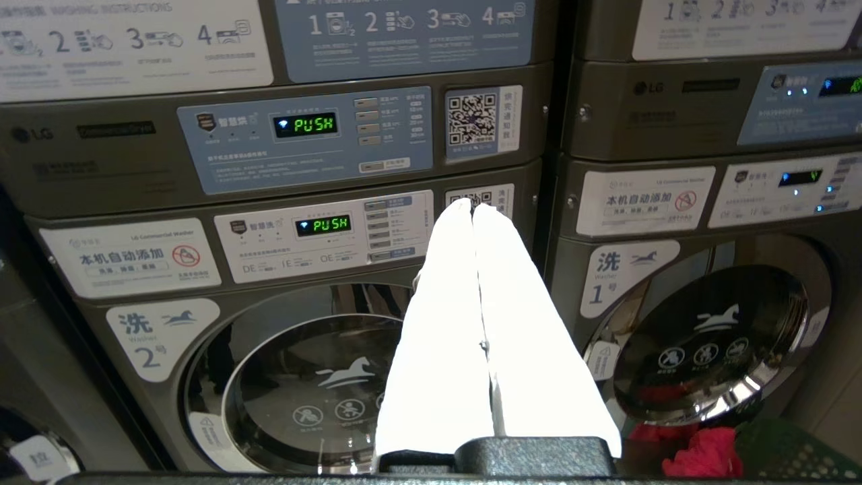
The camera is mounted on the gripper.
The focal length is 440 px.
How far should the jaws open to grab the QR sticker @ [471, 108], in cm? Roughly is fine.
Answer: 6 centimeters
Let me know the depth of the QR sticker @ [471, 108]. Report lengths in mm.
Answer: 549 millimeters
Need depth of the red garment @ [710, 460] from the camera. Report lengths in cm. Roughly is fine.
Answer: 93 centimeters
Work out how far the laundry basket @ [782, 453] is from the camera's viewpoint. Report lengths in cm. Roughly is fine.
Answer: 101 centimeters
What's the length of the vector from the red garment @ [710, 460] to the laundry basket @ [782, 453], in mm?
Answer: 238 millimeters
